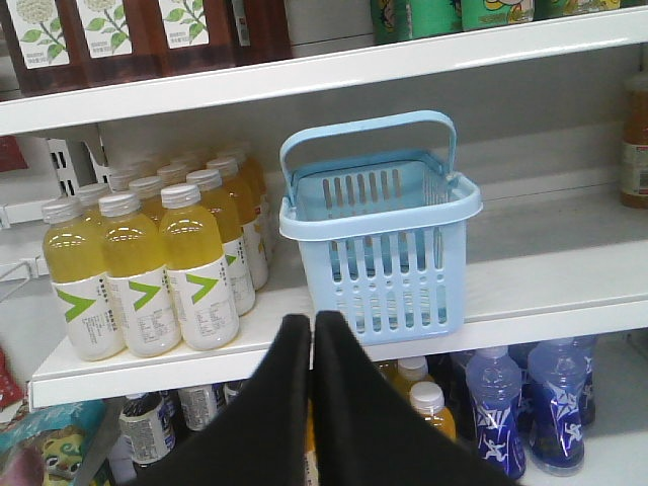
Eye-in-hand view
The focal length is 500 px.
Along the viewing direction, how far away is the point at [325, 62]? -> roughly 451 mm
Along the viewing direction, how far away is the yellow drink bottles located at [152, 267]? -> roughly 540 mm
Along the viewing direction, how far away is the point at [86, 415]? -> roughly 817 mm
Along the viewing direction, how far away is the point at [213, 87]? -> roughly 456 mm
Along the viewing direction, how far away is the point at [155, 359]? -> roughly 566 mm
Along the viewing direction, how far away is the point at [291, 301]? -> roughly 651 mm
